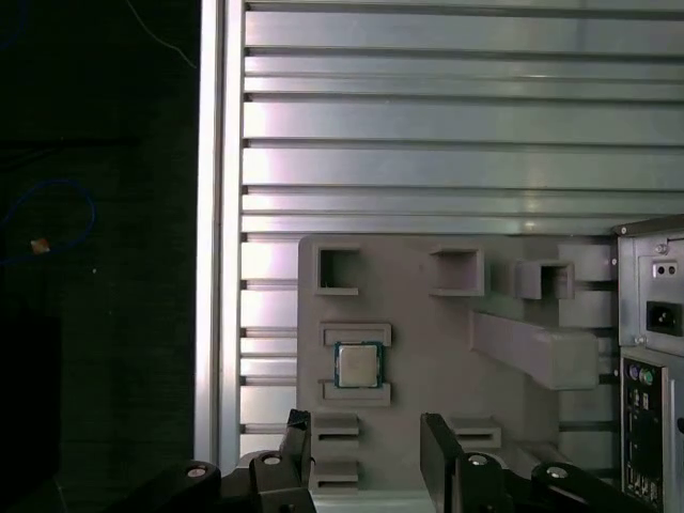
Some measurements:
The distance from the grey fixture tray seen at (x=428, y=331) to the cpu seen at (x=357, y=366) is 2.6 inches.
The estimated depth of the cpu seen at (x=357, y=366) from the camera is 13.1 inches.
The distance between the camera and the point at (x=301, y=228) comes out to 14.1 inches.
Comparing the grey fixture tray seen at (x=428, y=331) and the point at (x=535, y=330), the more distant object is the grey fixture tray seen at (x=428, y=331).
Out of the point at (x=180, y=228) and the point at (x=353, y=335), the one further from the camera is the point at (x=180, y=228).
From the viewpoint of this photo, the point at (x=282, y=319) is 13.9 inches away.
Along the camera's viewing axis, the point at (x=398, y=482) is 13.6 inches out.
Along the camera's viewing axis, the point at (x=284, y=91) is 14.2 inches out.
